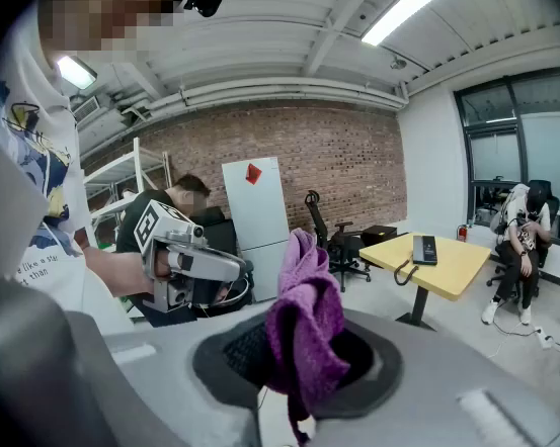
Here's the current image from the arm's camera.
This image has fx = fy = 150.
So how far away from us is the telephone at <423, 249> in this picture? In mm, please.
537
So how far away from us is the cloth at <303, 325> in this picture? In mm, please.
64
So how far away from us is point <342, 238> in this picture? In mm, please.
1412
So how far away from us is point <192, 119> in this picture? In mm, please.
1712
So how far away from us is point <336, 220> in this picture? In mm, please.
2197
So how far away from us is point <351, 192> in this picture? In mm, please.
2162
